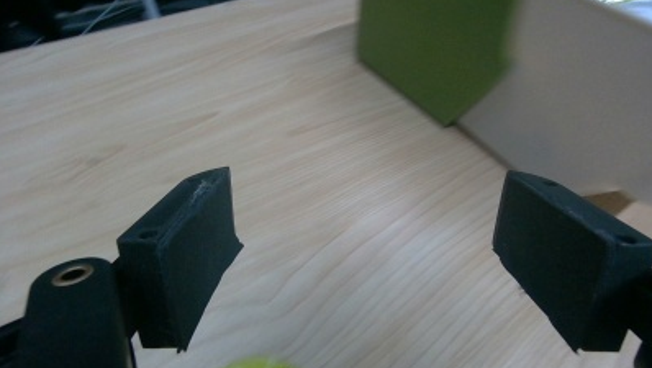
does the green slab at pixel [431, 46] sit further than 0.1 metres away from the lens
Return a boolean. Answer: true
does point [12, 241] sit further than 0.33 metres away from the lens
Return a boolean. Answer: false
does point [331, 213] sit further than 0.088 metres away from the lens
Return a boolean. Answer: true
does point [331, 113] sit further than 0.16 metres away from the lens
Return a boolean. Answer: true
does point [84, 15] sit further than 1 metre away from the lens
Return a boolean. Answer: true
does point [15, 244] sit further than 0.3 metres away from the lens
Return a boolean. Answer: false
